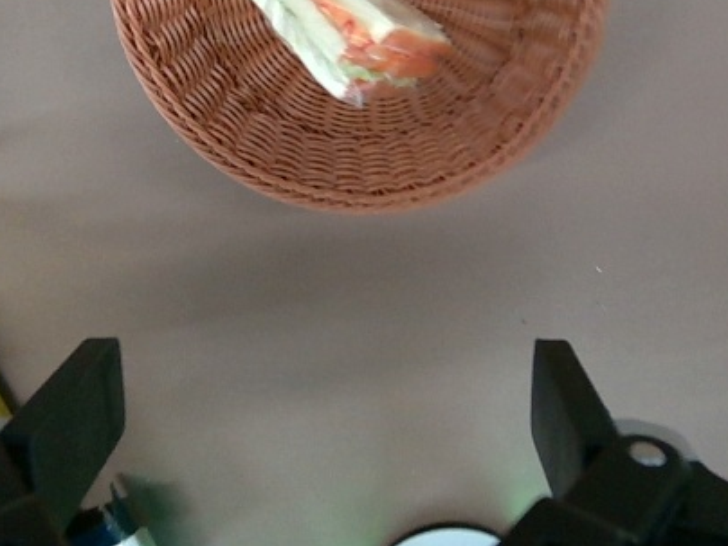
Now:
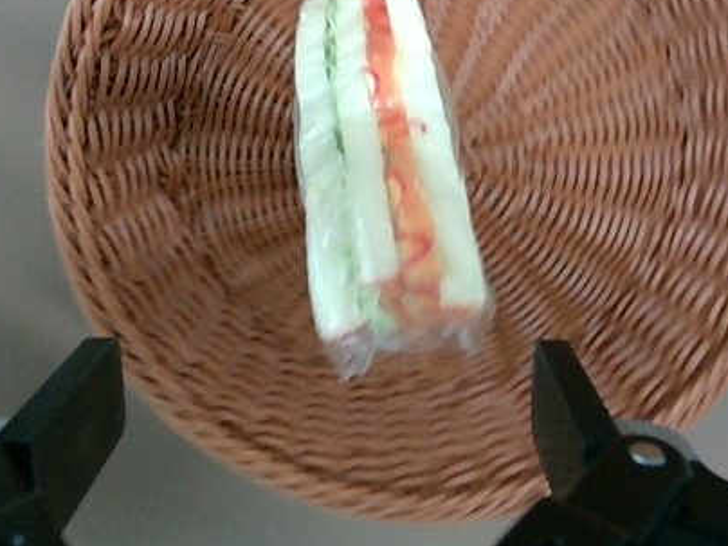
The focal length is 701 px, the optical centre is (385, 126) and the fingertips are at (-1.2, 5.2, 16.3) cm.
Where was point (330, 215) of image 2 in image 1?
[305, 46]
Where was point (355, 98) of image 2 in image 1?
out of view
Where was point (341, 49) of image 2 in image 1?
out of view
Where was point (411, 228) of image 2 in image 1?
[342, 21]
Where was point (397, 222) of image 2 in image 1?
[336, 24]
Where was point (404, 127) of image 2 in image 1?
out of view
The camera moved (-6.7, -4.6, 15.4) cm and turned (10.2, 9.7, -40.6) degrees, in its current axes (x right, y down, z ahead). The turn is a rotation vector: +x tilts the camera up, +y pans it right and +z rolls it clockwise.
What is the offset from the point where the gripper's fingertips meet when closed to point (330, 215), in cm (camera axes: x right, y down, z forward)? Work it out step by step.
Same point in image 1: (305, 46)
Lens distortion: small
Corrected for the turn = (305, 46) rotated by (-10.2, -9.7, 40.6) degrees = (223, 86)
Disparity in y = 86 - 215 = -129 px
Pixels from centre = 86 - 126 = -40 px
Depth = (focal length * move down - pixels from centre * move ahead) / disparity = (701 * (-4.6) - (-40) * 15.4) / (-129) = (-3224.6 - (-616)) / (-129) = -2608.6 / (-129) = 20.2 cm
Right of the camera = (x - centre x) * depth / focal length = (330 - 385) * 20.2 / 701 = -1.6 cm
Down from the camera = (y - centre y) * depth / focal length = (215 - 126) * 20.2 / 701 = 2.6 cm
From the fingertips = (right, down, depth) - fingertips = (-1.6, 2.6, 20.2) - (-1.2, 5.2, 16.3) = (-0.4, -2.6, 3.9) cm
Would closing now pinch that exact spot? no
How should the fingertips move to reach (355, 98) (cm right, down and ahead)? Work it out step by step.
Same point in image 1: out of view, so can't triangulate
Estimated depth ≈ 23.7 cm
Right of the camera = (x - centre x) * depth / focal length = (355 - 385) * 23.7 / 701 = -1.0 cm
Down from the camera = (y - centre y) * depth / focal length = (98 - 126) * 23.7 / 701 = -0.9 cm
From the fingertips = (right, down, depth) - fingertips = (-1.0, -0.9, 23.7) - (-1.2, 5.2, 16.3) = (0.2, -6.1, 7.4) cm
Would closing now pinch that exact spot? no
